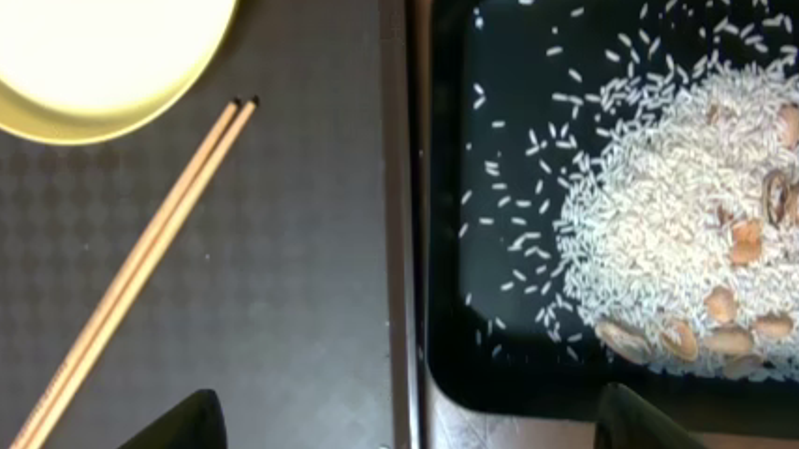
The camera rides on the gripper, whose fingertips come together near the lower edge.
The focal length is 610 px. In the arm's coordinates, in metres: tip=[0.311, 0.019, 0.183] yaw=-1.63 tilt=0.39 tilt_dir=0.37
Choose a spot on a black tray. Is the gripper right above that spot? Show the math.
Black tray: pixel (513, 373)
Where the gripper would land: (469, 261)
Gap right in the picture ≈ 0.022 m
Gap up in the picture ≈ -0.051 m
Picture right, in the arm's axes = (cos(yaw), sin(yaw)) = (cos(-1.63), sin(-1.63)) = (-0.059, -0.998)
Picture up, in the arm's axes = (-sin(yaw), cos(yaw)) = (0.998, -0.059)
Move = gap right · picture right + gap up · picture up = 0.022 · (-0.059, -0.998) + (-0.051) · (0.998, -0.059) = (-0.052, -0.019) m
Goal = tip + move = (0.311, 0.019) + (-0.052, -0.019) = (0.259, 0.000) m
Distance to move = √((-0.052)² + (-0.019)²) = 0.055 m
Lined up (within 0.02 m)? 0.055 ≥ 0.02, so no
